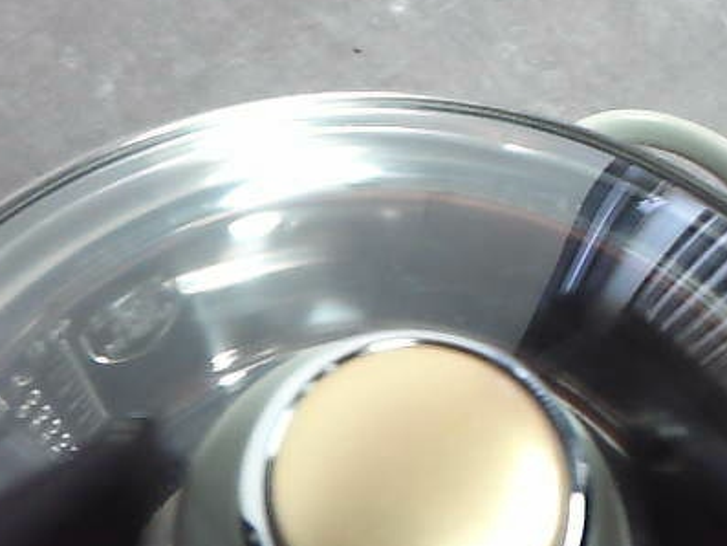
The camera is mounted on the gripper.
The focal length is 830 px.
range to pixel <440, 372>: 12.5 centimetres.
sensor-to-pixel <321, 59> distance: 42.1 centimetres.
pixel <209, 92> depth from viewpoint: 40.7 centimetres.
